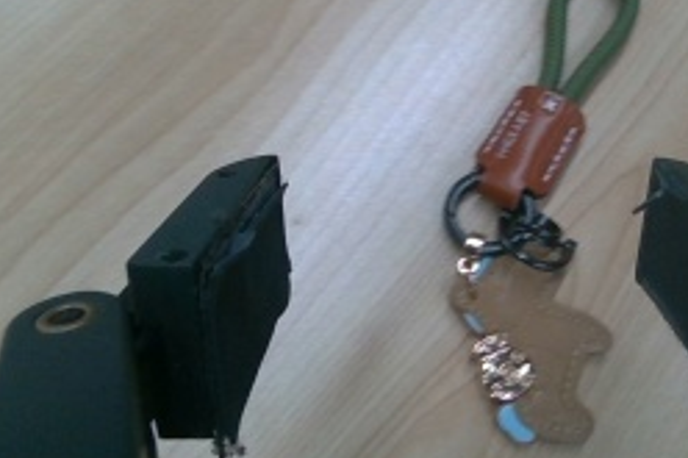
**Question:** A card covers exactly one half of the image, left or right. Which half must it be if the keychain at (539, 337) is showing?
(a) left
(b) right
**Answer:** (a)

**Question:** The tan leather charm at (531, 145) would end up on which side, left or right, if the picture were turned through 180°?
(a) left
(b) right
**Answer:** (a)

